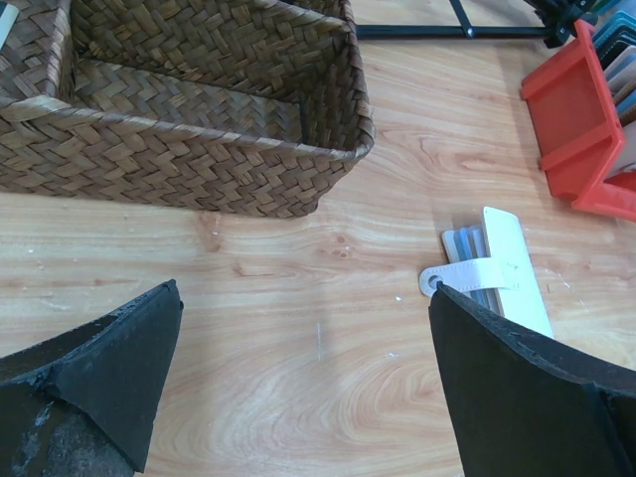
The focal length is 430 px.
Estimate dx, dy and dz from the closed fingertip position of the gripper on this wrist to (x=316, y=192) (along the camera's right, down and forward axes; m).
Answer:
(0.003, -0.046, 0.102)

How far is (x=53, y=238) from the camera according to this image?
218 millimetres

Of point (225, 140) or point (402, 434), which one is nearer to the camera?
point (225, 140)

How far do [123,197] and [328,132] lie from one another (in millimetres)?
131

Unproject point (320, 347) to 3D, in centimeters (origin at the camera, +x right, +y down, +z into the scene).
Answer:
(0.1, 6.7, 26.4)

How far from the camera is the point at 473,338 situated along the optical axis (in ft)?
0.37

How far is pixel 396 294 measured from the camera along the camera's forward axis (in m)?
0.30

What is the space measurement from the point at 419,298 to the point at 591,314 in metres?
0.20

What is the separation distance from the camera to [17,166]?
191 millimetres

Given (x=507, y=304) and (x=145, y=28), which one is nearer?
(x=145, y=28)

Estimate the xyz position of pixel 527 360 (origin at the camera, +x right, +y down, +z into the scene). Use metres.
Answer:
(0.042, 0.024, 0.086)

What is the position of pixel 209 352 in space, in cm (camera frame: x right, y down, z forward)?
(-6.0, 6.2, 23.3)

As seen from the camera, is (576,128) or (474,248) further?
(576,128)

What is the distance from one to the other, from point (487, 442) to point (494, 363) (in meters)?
0.02

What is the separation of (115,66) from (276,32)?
0.337 feet

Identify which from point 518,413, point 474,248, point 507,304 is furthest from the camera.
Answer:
point 474,248

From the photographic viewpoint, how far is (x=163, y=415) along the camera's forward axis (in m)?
0.21

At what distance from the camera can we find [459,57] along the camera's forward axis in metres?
0.45

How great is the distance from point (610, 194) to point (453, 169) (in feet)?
0.52

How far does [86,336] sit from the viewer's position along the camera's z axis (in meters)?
0.09

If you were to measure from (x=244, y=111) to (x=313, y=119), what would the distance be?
0.157ft

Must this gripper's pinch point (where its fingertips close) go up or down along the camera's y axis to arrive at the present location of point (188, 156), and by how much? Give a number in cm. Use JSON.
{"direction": "up", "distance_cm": 5.8}

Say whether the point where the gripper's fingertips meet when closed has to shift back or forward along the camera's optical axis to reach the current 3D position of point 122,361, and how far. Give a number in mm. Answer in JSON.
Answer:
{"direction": "back", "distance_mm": 49}

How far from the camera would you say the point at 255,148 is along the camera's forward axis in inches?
8.06

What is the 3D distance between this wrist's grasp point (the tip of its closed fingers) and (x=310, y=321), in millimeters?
123

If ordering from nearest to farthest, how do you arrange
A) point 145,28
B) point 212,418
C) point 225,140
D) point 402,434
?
point 225,140 → point 212,418 → point 145,28 → point 402,434

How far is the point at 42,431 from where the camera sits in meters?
0.07
